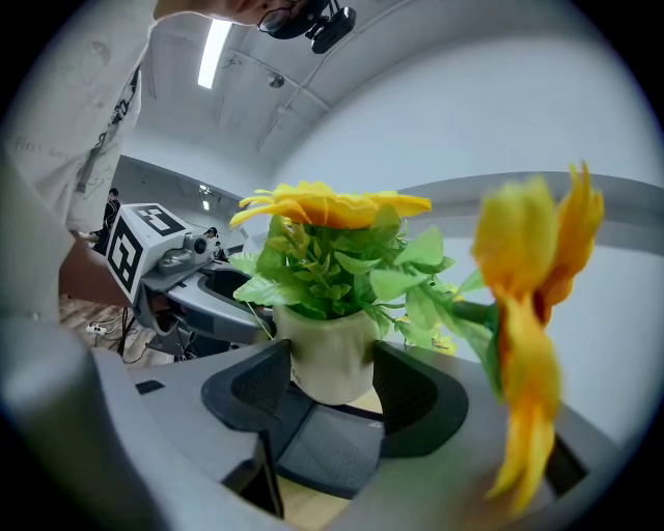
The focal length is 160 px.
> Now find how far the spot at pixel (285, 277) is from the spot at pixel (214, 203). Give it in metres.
about 6.947m
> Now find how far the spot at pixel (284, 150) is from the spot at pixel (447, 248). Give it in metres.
about 3.226m
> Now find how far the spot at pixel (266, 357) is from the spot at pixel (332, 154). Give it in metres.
about 1.406m
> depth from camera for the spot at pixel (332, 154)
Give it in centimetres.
about 111.7cm
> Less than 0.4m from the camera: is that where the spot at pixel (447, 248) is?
no
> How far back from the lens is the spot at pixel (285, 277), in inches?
about 4.3in
